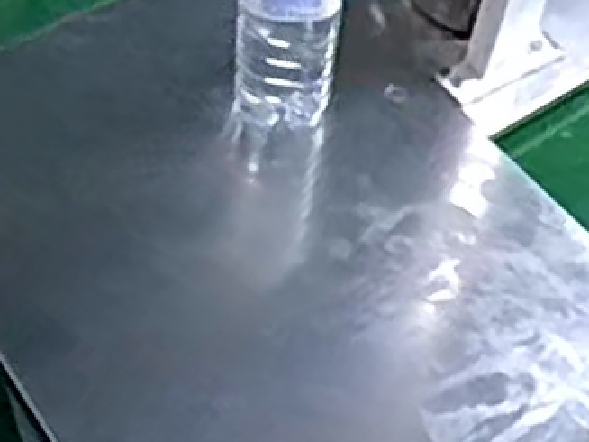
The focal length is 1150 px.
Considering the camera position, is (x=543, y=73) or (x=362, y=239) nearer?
(x=362, y=239)

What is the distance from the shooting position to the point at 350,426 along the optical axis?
643 millimetres

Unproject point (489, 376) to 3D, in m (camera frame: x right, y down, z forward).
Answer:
(0.110, 0.088, 0.656)

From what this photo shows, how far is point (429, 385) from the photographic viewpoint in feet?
2.142

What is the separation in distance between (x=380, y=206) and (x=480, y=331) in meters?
0.106

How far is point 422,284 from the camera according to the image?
696 mm

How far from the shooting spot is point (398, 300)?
0.688 m

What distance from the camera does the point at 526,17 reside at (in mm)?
770

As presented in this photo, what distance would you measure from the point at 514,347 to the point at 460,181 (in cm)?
12.6

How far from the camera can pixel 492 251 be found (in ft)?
2.335

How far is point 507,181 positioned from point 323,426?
8.30 inches

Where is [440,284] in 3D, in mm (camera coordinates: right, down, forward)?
(88, 38, 696)

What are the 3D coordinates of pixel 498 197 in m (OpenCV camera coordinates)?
(0.130, -0.015, 0.739)

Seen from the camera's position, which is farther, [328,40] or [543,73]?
[543,73]

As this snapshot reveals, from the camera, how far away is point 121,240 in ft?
2.473

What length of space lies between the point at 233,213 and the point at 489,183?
0.168 metres

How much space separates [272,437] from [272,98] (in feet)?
0.744

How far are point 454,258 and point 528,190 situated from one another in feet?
0.241

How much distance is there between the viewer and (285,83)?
0.735m

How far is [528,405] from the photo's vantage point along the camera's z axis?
64.8 centimetres

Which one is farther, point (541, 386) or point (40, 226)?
point (40, 226)
